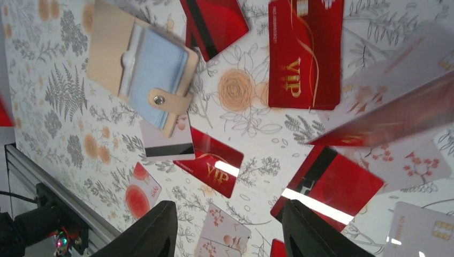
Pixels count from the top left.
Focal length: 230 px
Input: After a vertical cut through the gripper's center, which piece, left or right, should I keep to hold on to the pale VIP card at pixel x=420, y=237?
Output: Right
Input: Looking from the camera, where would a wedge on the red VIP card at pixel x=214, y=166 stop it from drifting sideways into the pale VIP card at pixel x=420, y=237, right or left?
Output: Right
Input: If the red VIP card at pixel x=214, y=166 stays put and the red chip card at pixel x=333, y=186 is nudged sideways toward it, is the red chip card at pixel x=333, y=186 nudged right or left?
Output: Left
